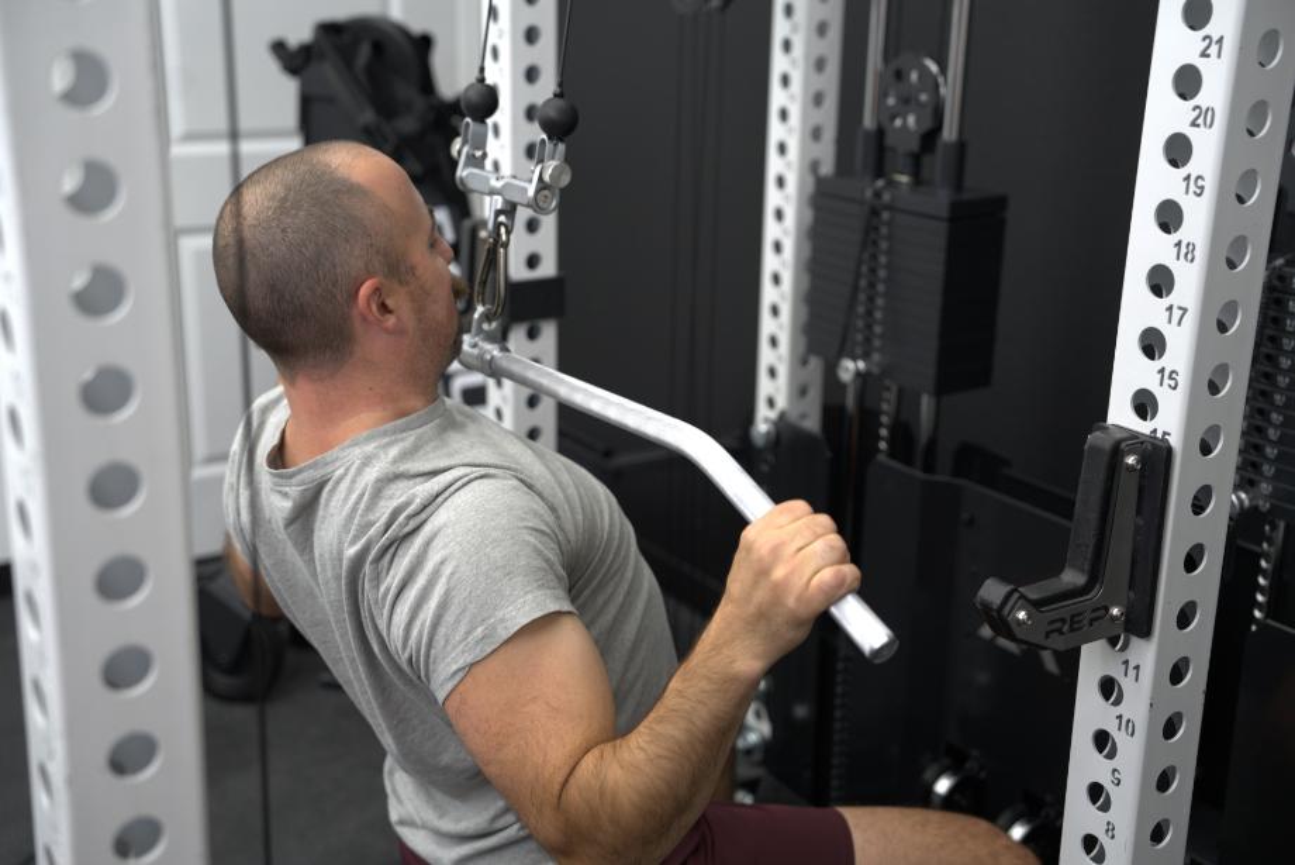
The estimated distance from the carabiner clip at (x=493, y=269) to the surface at (x=1049, y=104) is 96 centimetres.
The range from the camera to the weight stack at (x=905, y=282) is 260 centimetres.
From the lens, the metal bracket at (x=1097, y=551) is about 185 centimetres away.
Looking through the camera, the surface at (x=332, y=45) is about 336 centimetres away.
In camera coordinates, the carabiner clip at (x=493, y=269) has a depth of 207 centimetres.
